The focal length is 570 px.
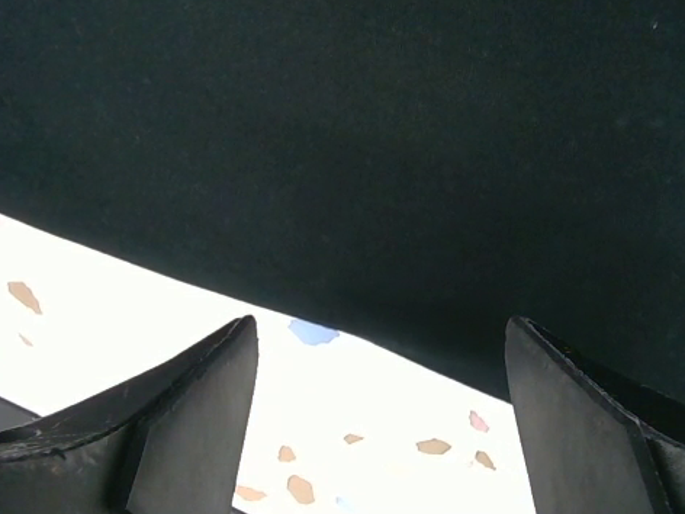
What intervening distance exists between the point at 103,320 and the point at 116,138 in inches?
3.54

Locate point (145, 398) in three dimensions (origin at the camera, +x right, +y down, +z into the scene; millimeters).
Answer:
(-31, 22, 93)

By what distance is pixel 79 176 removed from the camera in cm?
20.3

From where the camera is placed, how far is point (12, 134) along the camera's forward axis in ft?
0.675

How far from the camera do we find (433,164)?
149mm

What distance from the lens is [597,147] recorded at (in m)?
0.130

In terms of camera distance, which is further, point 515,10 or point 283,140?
point 283,140

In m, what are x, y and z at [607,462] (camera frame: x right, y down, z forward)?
(0.038, 0.029, 0.078)

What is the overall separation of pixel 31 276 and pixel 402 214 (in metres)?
0.175

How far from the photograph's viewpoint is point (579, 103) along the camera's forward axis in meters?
0.128

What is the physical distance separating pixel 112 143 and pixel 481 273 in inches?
4.89

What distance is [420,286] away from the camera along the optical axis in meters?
0.166

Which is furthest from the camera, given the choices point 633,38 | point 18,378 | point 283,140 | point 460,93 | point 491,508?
point 18,378

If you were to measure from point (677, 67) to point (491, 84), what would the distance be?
0.131 feet

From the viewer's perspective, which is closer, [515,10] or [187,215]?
[515,10]

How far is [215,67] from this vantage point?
16.2 centimetres

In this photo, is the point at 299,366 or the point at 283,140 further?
the point at 299,366

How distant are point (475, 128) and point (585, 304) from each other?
55mm

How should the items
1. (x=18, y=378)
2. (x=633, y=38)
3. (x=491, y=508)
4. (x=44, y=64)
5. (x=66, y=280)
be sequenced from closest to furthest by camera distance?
(x=633, y=38), (x=44, y=64), (x=491, y=508), (x=66, y=280), (x=18, y=378)

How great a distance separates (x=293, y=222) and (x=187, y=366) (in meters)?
0.074

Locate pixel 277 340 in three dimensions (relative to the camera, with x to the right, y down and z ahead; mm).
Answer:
(-23, 30, 209)

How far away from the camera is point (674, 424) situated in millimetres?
75

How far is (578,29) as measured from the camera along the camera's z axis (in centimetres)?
12.1
